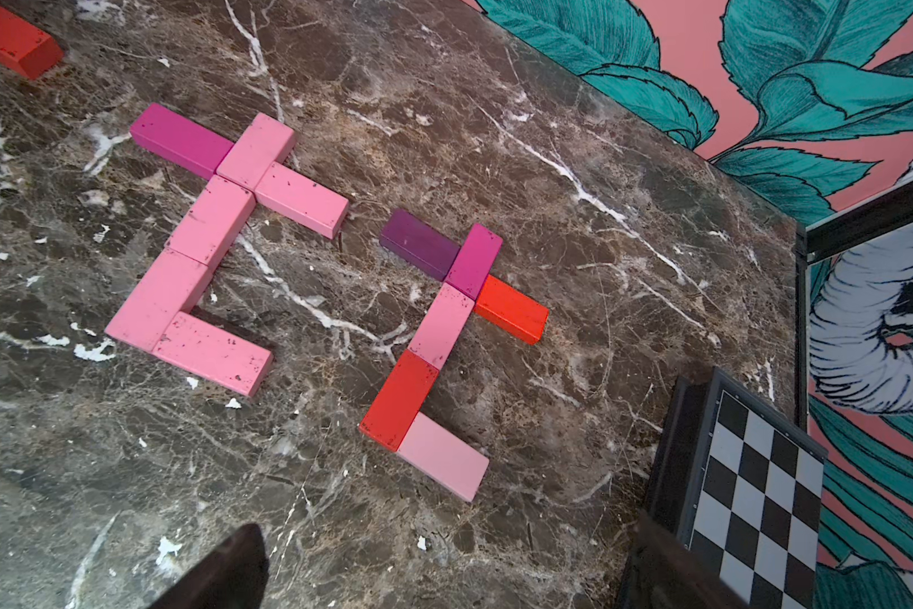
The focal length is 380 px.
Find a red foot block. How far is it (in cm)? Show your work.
Position in the image: (389, 418)
Edges: (381, 389), (418, 411)
Apparent size = sqrt((418 - 381)**2 + (411 - 389)**2) = 43 px
Real size ~ 2.9 cm
Depth = focal length * real size / apparent size = 380 * 2.9 / 43 = 25.6 cm
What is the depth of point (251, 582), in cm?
8.7
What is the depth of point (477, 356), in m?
0.304
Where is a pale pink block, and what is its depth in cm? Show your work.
Position in the image: (430, 448)
Edges: (407, 432), (480, 482)
Apparent size = sqrt((480 - 407)**2 + (482 - 432)**2) = 88 px
Real size ~ 5.9 cm
Depth = focal length * real size / apparent size = 380 * 5.9 / 88 = 25.5 cm
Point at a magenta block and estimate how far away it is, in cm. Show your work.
Position in the image: (172, 136)
Edges: (169, 160), (189, 120)
Apparent size = sqrt((189 - 169)**2 + (160 - 120)**2) = 45 px
Real size ~ 3.1 cm
Depth = focal length * real size / apparent size = 380 * 3.1 / 45 = 26.2 cm
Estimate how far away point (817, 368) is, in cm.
46.6
